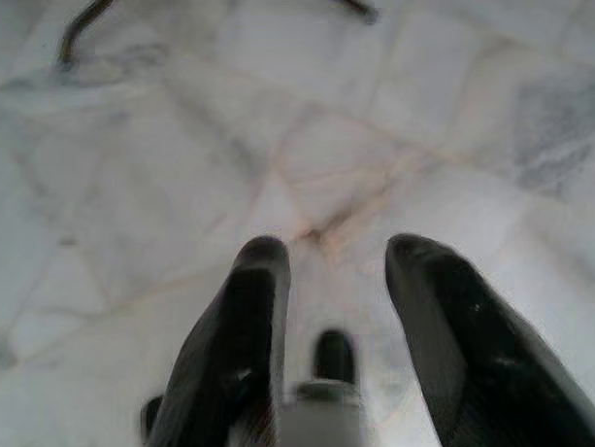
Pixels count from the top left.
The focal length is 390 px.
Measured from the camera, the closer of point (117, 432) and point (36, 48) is point (117, 432).
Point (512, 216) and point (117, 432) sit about 74.0 cm from each other.
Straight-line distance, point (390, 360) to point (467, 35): 64.6 cm.
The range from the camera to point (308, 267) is 66.4 cm.
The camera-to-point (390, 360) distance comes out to 61.3 cm.
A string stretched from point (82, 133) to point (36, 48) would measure 24.4 cm.
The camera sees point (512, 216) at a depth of 64.1 cm.
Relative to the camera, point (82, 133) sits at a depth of 82.5 cm.
